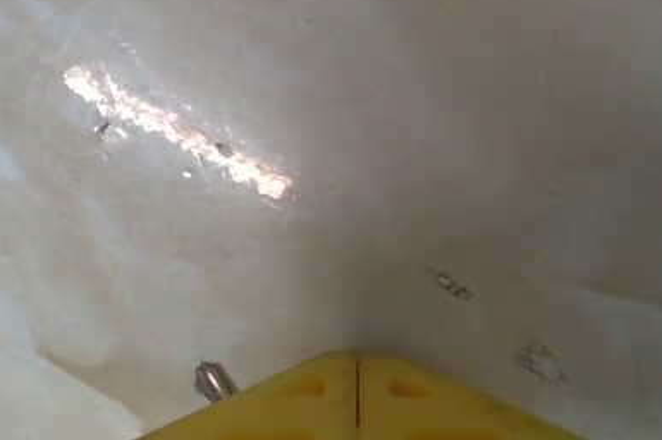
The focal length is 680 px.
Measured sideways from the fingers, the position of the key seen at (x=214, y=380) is 0.8 in to the left.
